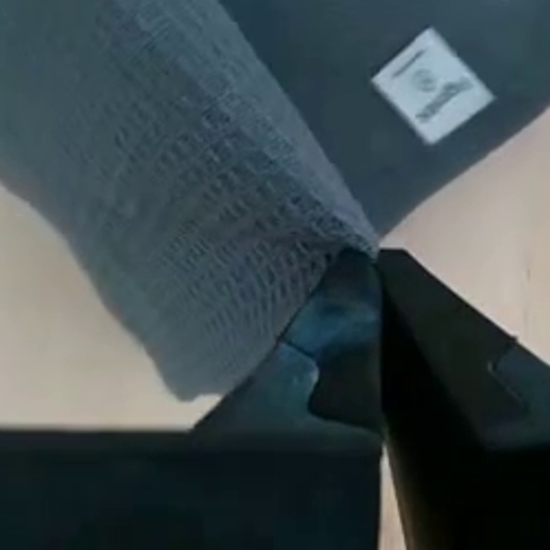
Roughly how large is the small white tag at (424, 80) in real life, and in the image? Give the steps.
True span ≈ 3.2 cm
Edges: (401, 54), (463, 123)
Span in pixels = √((463 - 401)² + (123 - 54)²) = 93 px
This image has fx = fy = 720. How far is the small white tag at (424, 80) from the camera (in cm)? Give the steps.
Distance = focal length × true span / span in pixels = 720 × 3.2 / 93 = 24.8 cm
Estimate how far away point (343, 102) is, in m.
0.24
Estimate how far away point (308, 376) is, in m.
0.07
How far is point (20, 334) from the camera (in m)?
0.23
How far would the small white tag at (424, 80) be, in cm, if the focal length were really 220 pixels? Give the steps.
Distance = focal length × true span / span in pixels = 220 × 3.2 / 93 = 7.6 cm
